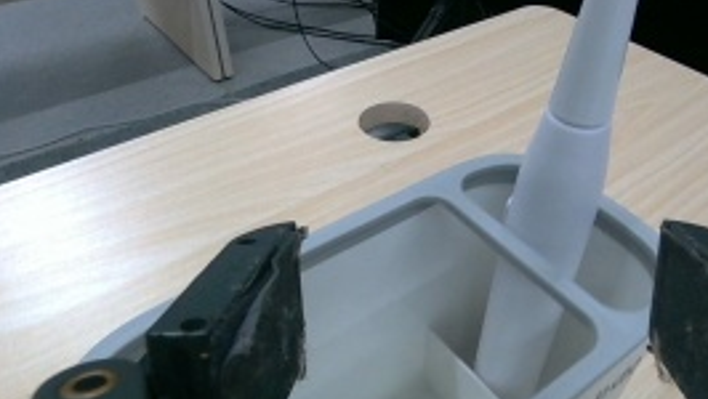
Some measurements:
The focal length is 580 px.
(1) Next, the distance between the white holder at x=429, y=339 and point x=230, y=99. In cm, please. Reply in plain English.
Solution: Around 148.6 cm, point to point.
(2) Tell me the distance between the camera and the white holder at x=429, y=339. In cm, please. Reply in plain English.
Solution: Roughly 22.5 cm.
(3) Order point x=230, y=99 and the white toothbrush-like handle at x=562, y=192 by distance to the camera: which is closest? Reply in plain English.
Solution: The white toothbrush-like handle at x=562, y=192 is the nearer one.
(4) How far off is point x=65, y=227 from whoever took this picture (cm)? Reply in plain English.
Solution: It's about 32.9 cm away.
